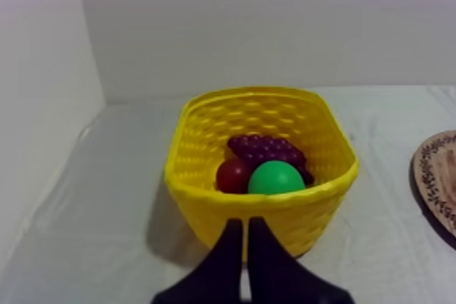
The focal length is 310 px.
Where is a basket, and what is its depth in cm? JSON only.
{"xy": [284, 112], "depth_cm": 43.5}
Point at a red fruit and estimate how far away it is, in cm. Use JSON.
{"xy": [234, 171], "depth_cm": 39.0}
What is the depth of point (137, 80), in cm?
68.1
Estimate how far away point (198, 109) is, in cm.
42.0
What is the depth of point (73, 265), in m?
0.334
